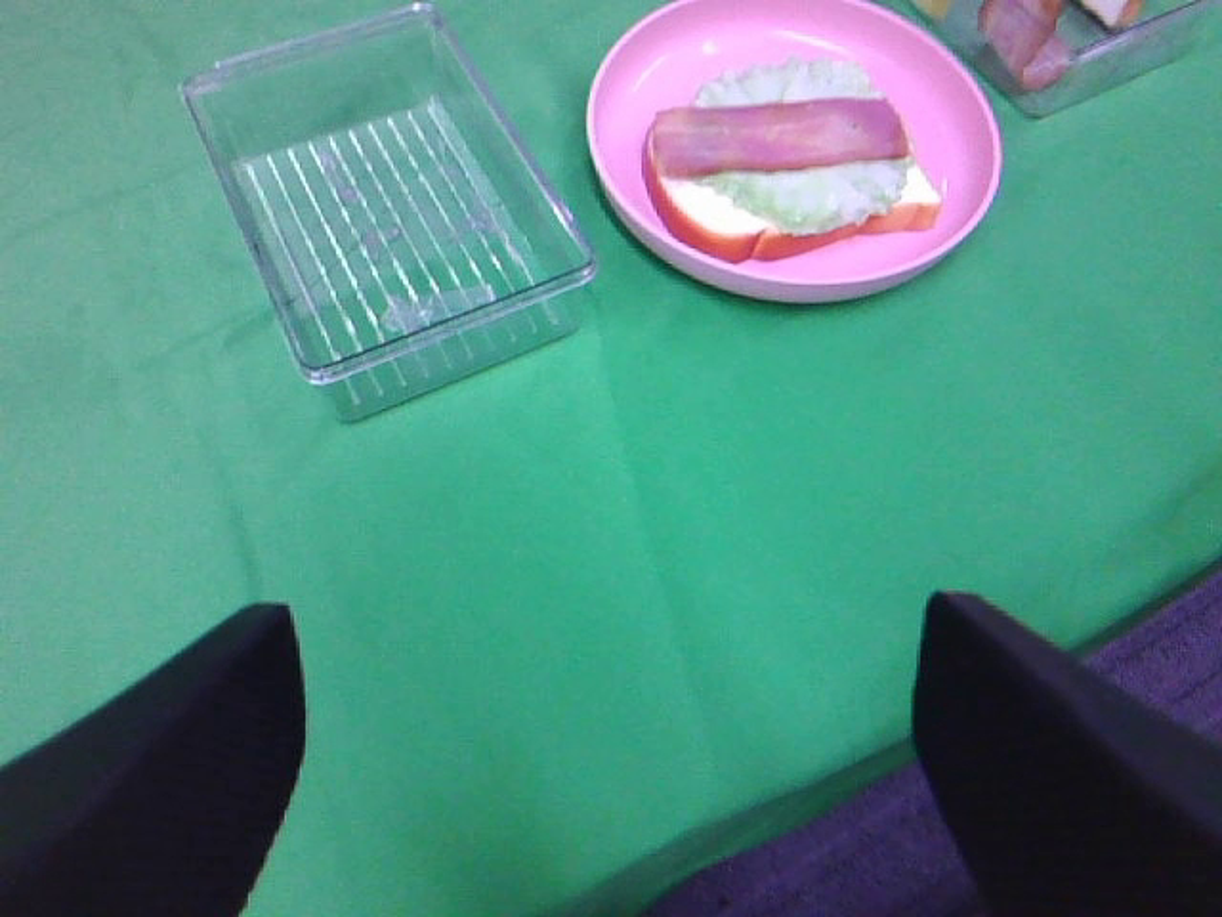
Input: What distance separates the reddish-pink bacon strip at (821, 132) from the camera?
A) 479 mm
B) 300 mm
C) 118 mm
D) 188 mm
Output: A) 479 mm
